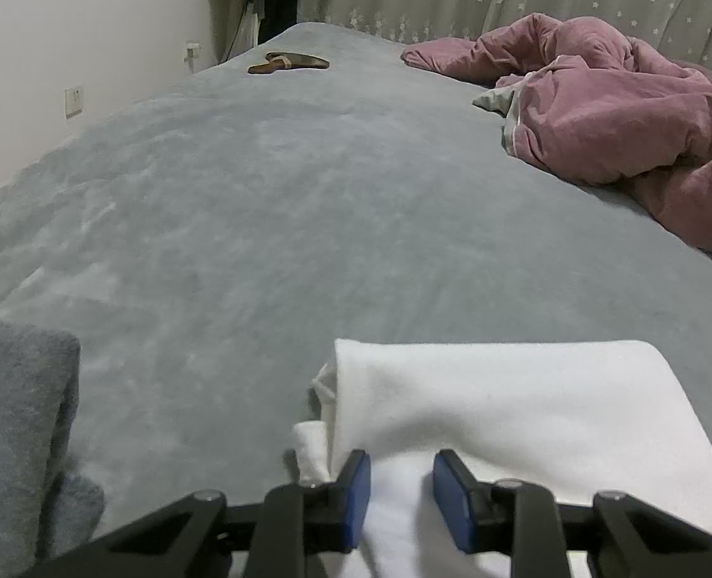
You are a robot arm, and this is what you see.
(1) Tell me the distance from the viewpoint to point x=256, y=17. (in metres)
Solution: Approximately 2.086 m.
(2) The white cloth @ x=509, y=413 — depth (metres)?
Solution: Approximately 0.149 m.
(3) Depth-wise, which is further back, the grey bed @ x=331, y=223 or point x=149, y=377?
Solution: The grey bed @ x=331, y=223.
(4) What's the distance from my viewpoint to point x=687, y=341 (metres)?
Solution: Approximately 0.285 m.
(5) Please report the distance between the lens and point x=208, y=133. (in metres)
Solution: Approximately 0.426 m.
(6) I'd like to know the distance between the white cloth @ x=509, y=413 and point x=699, y=558. (in metres)
Solution: Approximately 0.098 m.
(7) Which sits closer to the camera, point x=88, y=247 or point x=194, y=199, in this frame?
Solution: Point x=88, y=247.
